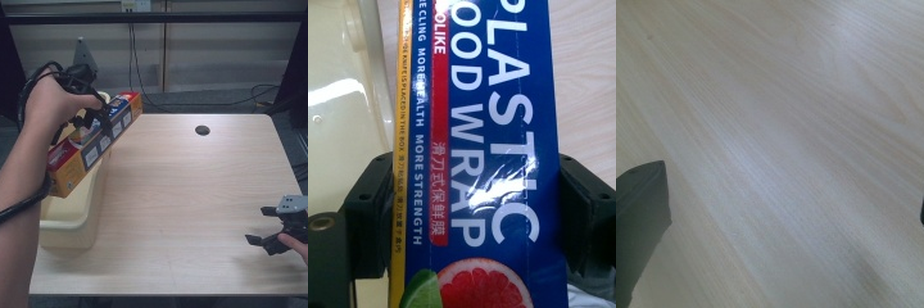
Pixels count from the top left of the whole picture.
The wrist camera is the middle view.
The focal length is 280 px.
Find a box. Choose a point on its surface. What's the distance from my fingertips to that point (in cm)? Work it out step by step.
Where the fingertips would meet: pixel (466, 172), depth ≈ 11.4 cm
Box: pixel (492, 129), depth ≈ 9.2 cm
Forward = object depth - fingertip depth = 9.2 - 11.4 = -2.2 cm
Right of the fingertips ≈ 0.7 cm
Down from the fingertips ≈ -1.6 cm
Straight-line distance = sqrt(forward^2 + right^2 + down^2) = sqrt((-2.2)^2 + 0.7^2 + (-1.6)^2) = 2.8 cm
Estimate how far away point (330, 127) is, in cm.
33.8
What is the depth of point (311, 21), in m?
0.322
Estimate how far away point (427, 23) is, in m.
0.100
